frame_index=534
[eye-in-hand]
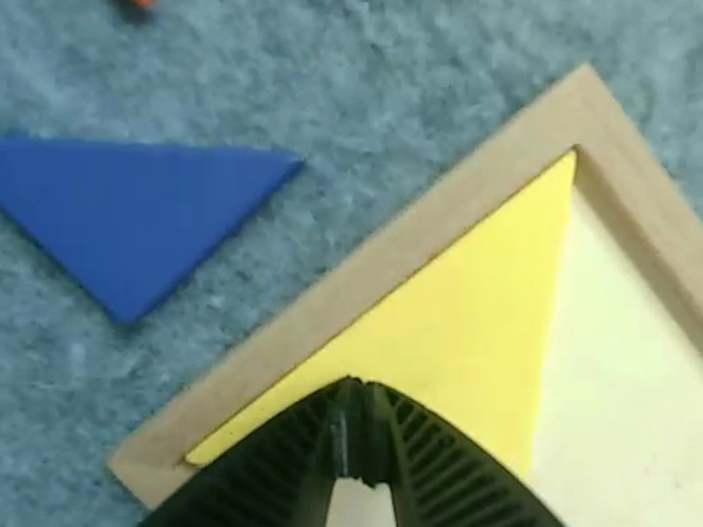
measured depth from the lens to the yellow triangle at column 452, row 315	12 cm
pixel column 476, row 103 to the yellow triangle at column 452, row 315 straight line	4 cm
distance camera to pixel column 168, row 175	11 cm
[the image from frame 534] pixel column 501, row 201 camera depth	11 cm
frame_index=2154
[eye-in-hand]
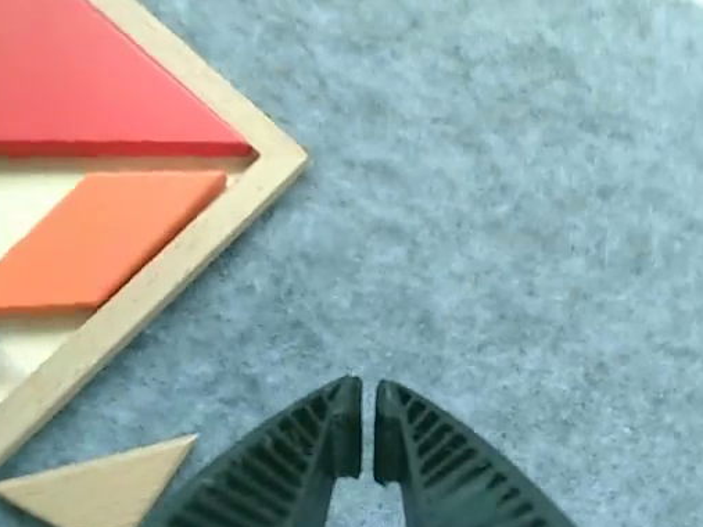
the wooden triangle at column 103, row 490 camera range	16 cm
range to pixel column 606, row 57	20 cm
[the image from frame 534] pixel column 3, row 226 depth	13 cm
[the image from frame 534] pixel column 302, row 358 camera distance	12 cm
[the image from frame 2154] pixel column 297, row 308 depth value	18 cm
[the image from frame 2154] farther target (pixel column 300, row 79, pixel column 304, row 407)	pixel column 300, row 79
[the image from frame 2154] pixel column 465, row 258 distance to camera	19 cm
